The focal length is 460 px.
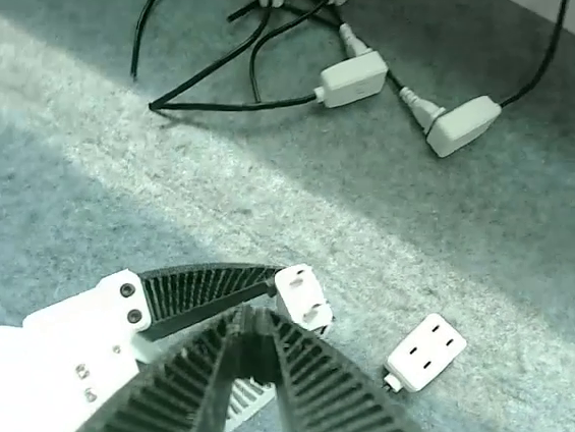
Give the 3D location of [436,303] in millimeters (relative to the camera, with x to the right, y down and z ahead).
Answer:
(107, 63, 330)

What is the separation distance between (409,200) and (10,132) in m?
0.301

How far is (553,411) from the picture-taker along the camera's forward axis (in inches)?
12.49

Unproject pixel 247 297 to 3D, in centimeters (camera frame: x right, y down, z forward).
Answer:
(-1.6, 3.3, 18.4)

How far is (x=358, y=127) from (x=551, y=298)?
0.627 ft

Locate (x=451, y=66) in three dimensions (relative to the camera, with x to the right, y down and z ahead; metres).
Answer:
(0.136, -0.124, 0.386)

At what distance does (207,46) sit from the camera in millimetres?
374

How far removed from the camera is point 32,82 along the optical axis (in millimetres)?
353

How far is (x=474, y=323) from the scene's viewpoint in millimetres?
328

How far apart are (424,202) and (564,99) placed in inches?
6.19

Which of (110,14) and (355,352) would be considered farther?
(110,14)

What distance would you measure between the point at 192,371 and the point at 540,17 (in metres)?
0.448

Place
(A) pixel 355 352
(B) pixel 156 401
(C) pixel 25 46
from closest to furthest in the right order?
1. (B) pixel 156 401
2. (A) pixel 355 352
3. (C) pixel 25 46

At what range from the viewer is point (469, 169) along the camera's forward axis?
36.2 centimetres

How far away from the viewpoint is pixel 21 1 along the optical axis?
14.63 inches

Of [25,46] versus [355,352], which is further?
[25,46]

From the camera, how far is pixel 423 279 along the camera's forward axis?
0.334 metres

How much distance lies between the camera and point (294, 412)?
0.267 ft

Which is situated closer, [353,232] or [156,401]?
[156,401]

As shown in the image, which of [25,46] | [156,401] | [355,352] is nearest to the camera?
[156,401]

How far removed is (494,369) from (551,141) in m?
0.189

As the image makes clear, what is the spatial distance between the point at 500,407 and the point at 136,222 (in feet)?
0.934

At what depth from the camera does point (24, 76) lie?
0.353 metres
